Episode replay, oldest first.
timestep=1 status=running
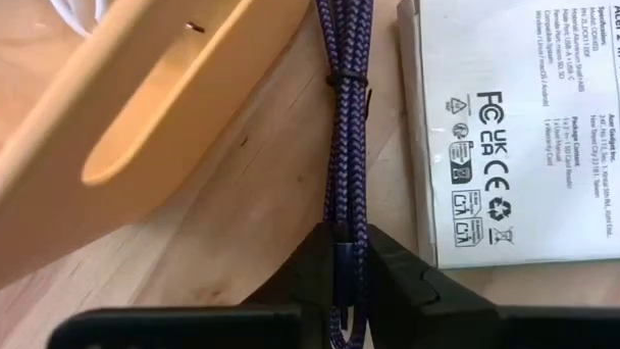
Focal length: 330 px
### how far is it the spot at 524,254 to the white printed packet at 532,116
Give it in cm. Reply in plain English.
distance from the spot at 524,254 to the white printed packet at 532,116 is roughly 4.2 centimetres

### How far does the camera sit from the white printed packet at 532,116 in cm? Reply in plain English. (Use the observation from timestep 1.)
Relative to the camera, the white printed packet at 532,116 sits at a depth of 10.0 centimetres.

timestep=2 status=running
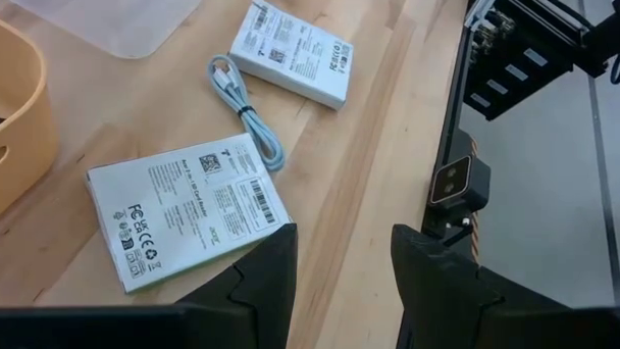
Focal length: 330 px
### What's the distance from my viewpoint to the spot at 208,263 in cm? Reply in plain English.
The spot at 208,263 lies at roughly 24.1 centimetres from the camera.

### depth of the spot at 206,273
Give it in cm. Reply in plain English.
Along the camera's viewing axis, the spot at 206,273 is 23.9 centimetres out.

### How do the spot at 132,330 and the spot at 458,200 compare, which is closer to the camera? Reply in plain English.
When the spot at 132,330 and the spot at 458,200 are compared by distance to the camera, the closer is the spot at 132,330.

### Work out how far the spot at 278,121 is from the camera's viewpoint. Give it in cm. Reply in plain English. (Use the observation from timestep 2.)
The picture puts the spot at 278,121 at a depth of 31.2 centimetres.

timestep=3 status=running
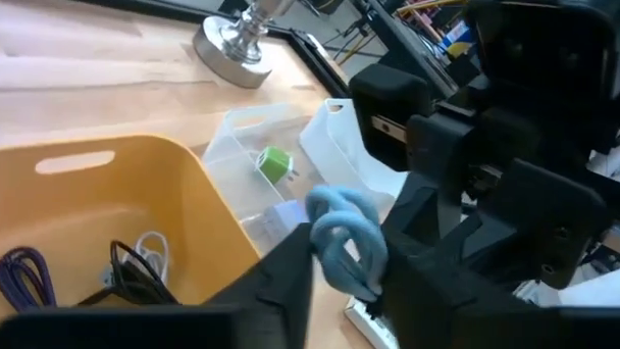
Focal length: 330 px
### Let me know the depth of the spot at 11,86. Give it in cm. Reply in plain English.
The range from the camera to the spot at 11,86 is 28.7 centimetres.

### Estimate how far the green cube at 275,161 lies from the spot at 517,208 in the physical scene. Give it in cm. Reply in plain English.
The estimated distance from the green cube at 275,161 to the spot at 517,208 is 31.7 centimetres.

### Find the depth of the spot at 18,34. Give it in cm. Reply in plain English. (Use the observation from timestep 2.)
The spot at 18,34 is at a depth of 17.5 centimetres.

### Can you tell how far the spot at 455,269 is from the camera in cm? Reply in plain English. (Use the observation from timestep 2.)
Along the camera's viewing axis, the spot at 455,269 is 7.1 centimetres out.

